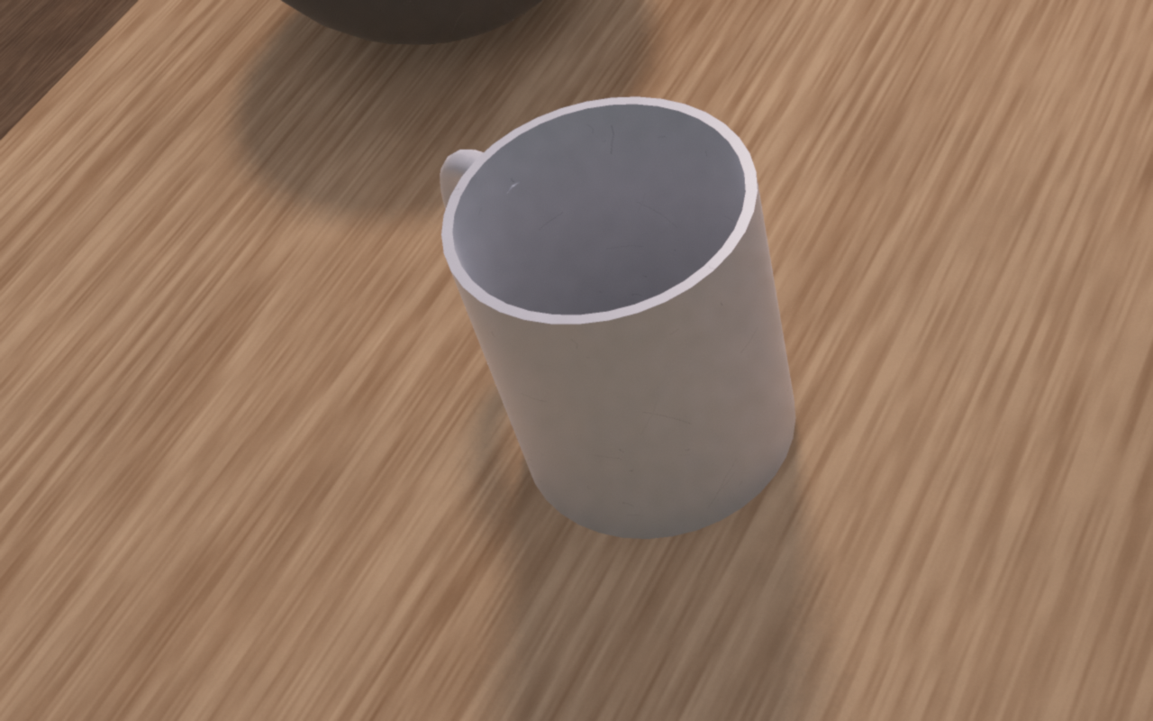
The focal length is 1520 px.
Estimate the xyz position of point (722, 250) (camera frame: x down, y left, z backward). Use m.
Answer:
(-0.027, -0.036, -0.378)

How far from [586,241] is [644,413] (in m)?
0.081

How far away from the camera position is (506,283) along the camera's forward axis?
0.446 meters

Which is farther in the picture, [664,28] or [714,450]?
[664,28]

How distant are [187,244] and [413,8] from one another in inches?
4.81

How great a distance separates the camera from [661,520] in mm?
434

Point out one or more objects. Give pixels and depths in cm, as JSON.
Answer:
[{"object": "mug", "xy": [652, 371], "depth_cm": 38.7}]

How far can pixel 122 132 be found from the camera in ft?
2.058

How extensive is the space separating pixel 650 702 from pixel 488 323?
11.1cm

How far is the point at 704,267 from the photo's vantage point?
0.375 meters

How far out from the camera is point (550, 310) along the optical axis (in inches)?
18.51

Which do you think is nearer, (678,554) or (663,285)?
(678,554)

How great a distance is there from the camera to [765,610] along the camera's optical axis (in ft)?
1.372

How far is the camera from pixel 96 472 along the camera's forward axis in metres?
0.506

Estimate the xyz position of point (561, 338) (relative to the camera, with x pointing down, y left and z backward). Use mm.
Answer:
(-5, 4, -378)

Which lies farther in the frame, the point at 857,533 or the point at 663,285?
the point at 663,285

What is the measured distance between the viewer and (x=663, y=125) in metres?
0.424

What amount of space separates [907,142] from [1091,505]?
0.160m
